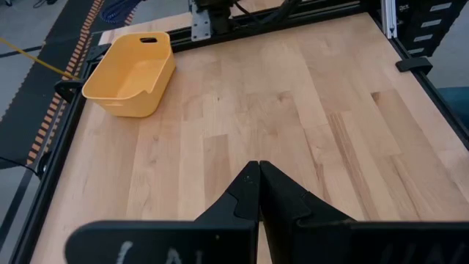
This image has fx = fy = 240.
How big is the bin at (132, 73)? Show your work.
True size ≈ 21.9 cm
Edge pixels: (108, 113), (163, 32)
Size in pixels = √((163 - 108)² + (113 - 32)²) = 98 px
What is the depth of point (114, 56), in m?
0.55
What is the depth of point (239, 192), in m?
0.07
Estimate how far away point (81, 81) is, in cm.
57.1
